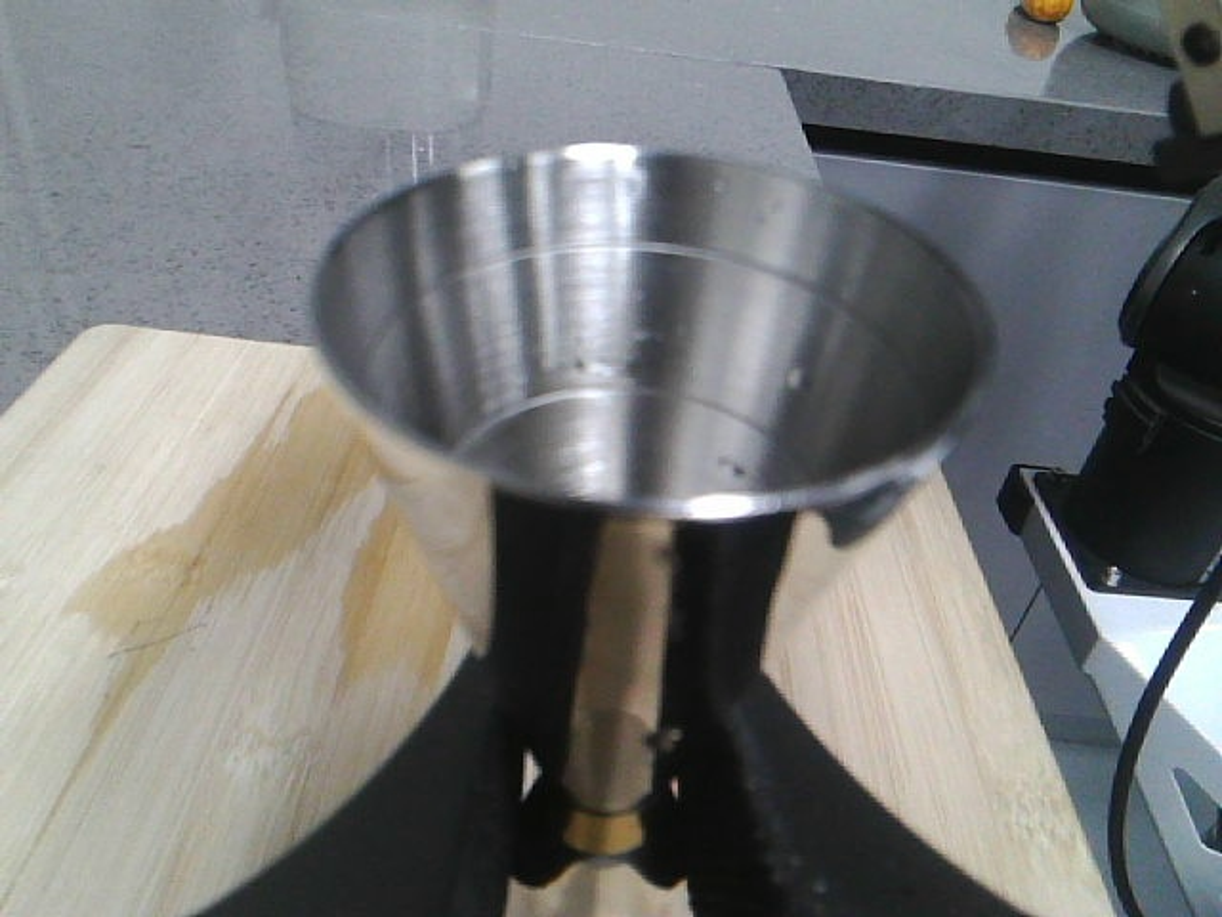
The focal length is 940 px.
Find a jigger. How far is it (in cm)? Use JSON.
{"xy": [642, 381], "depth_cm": 11.3}
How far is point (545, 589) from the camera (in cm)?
6.6
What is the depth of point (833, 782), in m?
0.077
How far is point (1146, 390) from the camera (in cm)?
40.0
